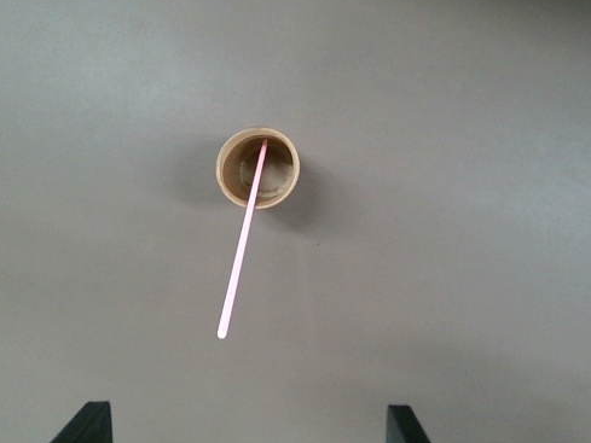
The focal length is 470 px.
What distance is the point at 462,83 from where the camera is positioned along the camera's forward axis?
0.579 meters

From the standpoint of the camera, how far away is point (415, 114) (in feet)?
1.911

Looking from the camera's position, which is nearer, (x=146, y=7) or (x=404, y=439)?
(x=404, y=439)

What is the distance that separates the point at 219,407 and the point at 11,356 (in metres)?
0.292

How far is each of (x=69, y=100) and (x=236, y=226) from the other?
0.263 metres

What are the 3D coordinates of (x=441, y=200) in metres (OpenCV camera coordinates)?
(0.182, -0.025, 0.590)

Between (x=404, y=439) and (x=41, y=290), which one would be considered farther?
(x=41, y=290)

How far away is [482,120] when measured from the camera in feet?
1.909

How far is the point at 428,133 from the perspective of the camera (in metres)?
0.584

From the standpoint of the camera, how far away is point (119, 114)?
58.8 centimetres

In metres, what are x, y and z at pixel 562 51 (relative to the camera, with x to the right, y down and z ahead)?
(0.320, -0.204, 0.574)

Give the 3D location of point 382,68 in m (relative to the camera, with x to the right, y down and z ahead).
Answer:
(0.105, -0.186, 0.579)

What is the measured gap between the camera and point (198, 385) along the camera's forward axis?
0.614 meters

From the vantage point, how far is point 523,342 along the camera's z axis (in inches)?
23.69

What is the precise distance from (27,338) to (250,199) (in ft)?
1.286

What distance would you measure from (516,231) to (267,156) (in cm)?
32.5

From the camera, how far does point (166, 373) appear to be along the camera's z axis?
61.3cm

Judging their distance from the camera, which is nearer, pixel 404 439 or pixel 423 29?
pixel 404 439

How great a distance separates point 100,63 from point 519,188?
0.543m

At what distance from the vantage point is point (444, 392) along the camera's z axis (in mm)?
608

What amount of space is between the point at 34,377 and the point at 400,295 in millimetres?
506
